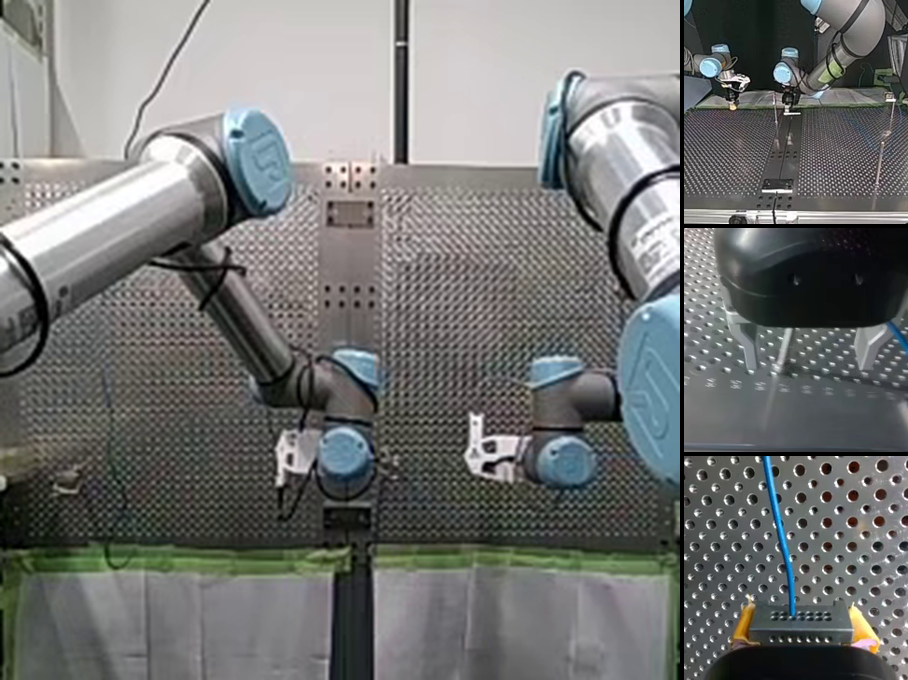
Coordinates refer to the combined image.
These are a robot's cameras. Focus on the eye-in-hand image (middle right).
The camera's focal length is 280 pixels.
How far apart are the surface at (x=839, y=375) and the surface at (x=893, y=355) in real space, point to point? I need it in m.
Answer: 0.081 m
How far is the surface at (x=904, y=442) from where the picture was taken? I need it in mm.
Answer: 224 mm
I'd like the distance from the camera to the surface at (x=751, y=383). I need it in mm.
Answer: 233 mm
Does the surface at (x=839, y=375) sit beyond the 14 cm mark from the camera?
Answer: yes
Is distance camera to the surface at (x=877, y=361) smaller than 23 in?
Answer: yes
